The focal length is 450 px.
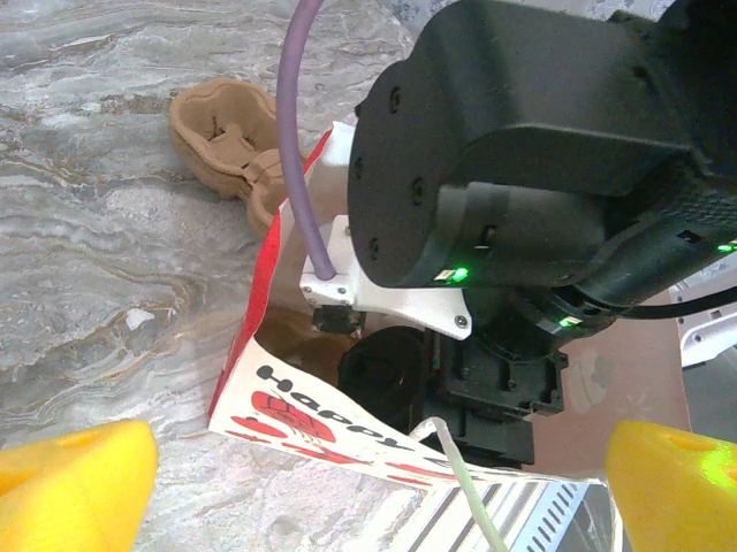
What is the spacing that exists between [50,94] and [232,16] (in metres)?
0.255

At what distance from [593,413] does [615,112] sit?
22.2 cm

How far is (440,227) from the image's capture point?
0.097 m

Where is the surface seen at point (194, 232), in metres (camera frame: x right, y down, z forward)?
(-0.175, -0.043, 0.439)

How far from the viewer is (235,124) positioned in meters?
0.468

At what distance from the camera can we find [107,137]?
0.448 m

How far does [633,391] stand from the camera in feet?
0.826

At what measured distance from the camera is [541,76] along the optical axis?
8.7 centimetres

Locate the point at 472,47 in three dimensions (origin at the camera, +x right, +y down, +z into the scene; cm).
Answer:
(1.9, -4.5, 8.9)

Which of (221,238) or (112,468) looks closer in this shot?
(112,468)

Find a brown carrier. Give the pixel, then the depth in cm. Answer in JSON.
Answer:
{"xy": [225, 144], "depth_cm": 46.0}

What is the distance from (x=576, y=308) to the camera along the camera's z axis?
6.48 inches

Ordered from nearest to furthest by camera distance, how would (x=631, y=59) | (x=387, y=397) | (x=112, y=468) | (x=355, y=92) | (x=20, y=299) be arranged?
(x=112, y=468) → (x=631, y=59) → (x=387, y=397) → (x=20, y=299) → (x=355, y=92)

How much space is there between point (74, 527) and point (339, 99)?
59.3 cm

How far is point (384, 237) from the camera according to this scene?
0.119 meters

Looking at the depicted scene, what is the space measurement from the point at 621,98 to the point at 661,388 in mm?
205

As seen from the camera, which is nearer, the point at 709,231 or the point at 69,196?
the point at 709,231

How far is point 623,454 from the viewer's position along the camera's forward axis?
8.7cm

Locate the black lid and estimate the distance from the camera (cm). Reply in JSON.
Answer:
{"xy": [386, 375], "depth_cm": 34.3}
